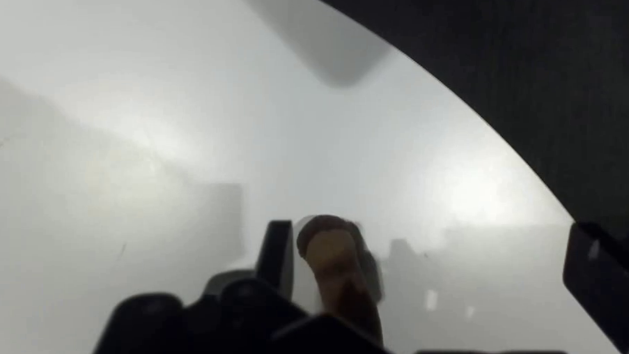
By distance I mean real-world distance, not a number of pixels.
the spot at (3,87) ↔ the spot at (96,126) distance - 6.1 cm
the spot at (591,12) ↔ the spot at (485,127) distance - 102.8 cm
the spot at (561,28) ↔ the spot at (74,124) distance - 111.8 cm
